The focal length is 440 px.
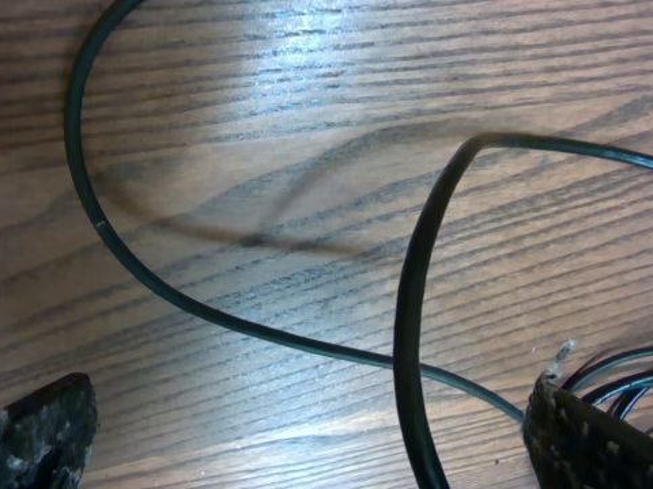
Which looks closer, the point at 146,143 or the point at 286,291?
the point at 146,143

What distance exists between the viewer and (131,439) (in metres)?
0.170

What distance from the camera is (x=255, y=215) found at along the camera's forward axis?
14.5 cm

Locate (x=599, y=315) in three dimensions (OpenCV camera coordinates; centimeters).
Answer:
(12.4, 3.2, 20.2)

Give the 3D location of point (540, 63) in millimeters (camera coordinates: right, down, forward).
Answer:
(71, -60, 147)

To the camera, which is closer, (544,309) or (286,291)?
(286,291)

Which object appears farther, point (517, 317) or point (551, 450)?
point (517, 317)

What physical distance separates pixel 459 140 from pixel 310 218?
0.187 feet

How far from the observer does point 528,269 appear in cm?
18.1

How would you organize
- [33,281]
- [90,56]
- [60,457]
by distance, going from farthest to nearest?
[33,281]
[90,56]
[60,457]

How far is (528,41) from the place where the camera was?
143mm

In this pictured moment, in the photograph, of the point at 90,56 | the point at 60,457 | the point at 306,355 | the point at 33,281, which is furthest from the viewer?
the point at 306,355

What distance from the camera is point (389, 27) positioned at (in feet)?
0.433

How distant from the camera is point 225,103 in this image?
129 millimetres

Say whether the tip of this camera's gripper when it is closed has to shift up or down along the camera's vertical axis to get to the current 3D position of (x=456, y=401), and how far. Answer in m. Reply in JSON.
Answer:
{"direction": "down", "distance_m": 0.038}

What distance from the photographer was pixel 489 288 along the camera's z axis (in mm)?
181

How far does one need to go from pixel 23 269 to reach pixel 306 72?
0.107 meters

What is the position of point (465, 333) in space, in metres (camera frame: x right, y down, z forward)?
(0.059, 0.038, 0.188)

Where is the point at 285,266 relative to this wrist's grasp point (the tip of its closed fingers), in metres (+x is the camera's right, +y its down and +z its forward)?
(-0.011, -0.026, 0.061)

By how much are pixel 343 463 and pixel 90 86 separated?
0.602 feet

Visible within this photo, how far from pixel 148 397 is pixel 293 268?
74 millimetres

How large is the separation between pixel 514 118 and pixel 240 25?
0.314ft

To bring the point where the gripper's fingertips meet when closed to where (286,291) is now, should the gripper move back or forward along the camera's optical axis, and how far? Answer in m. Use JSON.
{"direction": "forward", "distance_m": 0.065}

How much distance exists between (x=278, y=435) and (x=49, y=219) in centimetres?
12.3

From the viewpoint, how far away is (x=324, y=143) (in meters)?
0.141

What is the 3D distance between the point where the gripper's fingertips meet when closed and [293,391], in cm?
8.9

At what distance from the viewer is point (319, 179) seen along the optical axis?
5.73 inches
